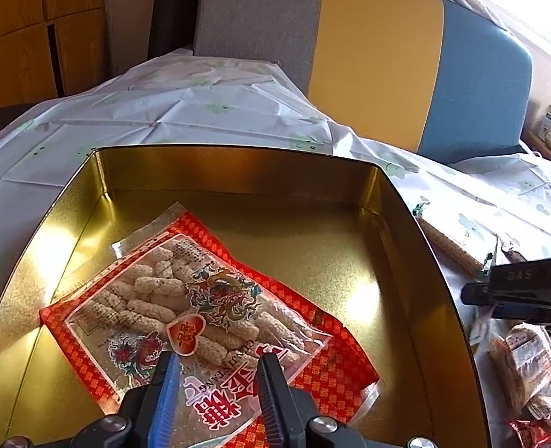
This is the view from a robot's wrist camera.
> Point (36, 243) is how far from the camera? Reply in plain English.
Approximately 7.1 inches.
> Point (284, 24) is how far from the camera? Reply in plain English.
The camera is 34.0 inches from point (284, 24).
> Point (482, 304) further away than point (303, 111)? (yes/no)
No.
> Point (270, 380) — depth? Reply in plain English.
About 3.8 inches.
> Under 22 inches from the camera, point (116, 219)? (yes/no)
Yes.
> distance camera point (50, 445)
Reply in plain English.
Estimated at 2.1 inches.
